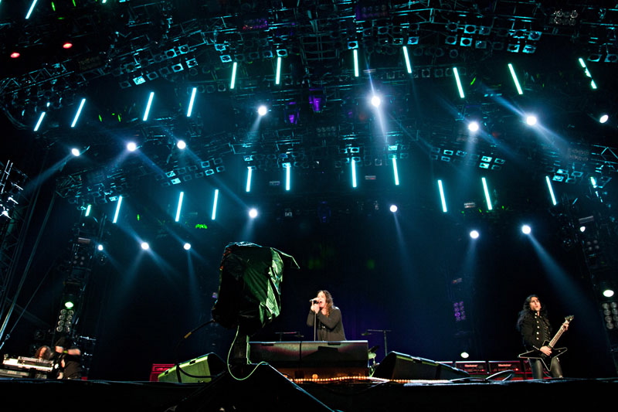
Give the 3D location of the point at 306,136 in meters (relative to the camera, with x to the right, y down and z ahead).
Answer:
(-0.07, -1.85, 9.91)

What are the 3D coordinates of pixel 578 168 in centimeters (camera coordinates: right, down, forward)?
(685, -94, 948)

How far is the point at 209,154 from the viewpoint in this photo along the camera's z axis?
408 inches

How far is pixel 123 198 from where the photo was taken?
453 inches

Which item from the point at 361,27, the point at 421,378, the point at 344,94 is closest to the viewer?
the point at 421,378

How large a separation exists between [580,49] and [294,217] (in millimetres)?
8380

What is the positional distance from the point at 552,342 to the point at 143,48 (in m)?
9.68

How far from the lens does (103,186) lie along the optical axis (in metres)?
10.5

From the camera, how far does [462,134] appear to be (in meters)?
9.59

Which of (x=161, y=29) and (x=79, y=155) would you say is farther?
(x=79, y=155)

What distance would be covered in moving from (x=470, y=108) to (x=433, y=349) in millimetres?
6872

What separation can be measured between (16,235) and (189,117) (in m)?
4.64

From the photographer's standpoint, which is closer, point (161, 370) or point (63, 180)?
point (161, 370)

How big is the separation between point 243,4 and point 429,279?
30.4ft

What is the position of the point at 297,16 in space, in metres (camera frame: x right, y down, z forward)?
(-0.23, -3.70, 7.28)

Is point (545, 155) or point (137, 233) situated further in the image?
point (137, 233)

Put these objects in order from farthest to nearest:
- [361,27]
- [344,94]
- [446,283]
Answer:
[446,283] > [344,94] > [361,27]

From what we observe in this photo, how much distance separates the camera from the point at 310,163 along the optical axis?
10844mm

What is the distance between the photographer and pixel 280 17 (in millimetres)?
7305

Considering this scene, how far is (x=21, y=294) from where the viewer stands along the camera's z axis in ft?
28.3

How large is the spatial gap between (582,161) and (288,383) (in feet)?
33.4

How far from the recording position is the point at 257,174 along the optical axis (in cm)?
1256

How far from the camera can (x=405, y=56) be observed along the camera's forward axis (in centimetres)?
856
